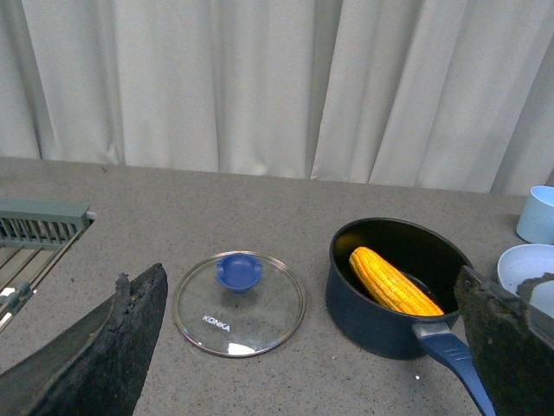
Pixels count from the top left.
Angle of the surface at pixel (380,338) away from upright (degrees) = 6 degrees
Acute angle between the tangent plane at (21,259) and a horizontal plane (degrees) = 8 degrees
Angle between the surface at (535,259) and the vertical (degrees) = 52 degrees
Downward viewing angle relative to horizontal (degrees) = 33 degrees
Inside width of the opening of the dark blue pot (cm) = 15.6 centimeters
